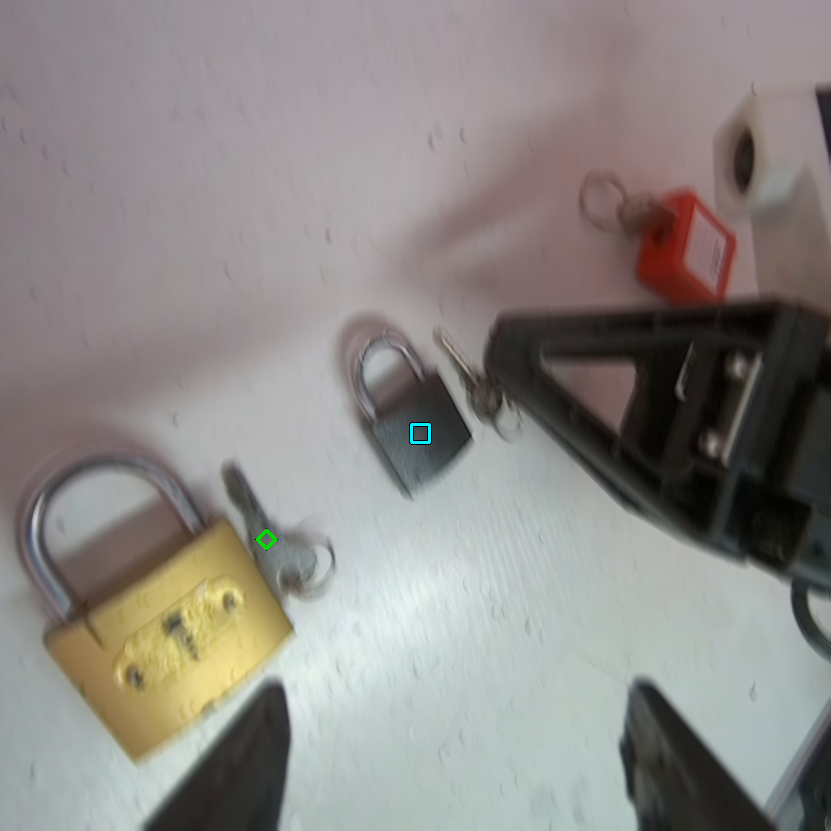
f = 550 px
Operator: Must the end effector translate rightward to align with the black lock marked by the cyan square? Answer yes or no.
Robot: No.
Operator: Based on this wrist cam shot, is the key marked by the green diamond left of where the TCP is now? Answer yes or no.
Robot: Yes.
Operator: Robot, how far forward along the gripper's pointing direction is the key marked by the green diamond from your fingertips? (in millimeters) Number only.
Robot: 72
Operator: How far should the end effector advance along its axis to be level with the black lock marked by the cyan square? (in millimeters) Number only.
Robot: 102
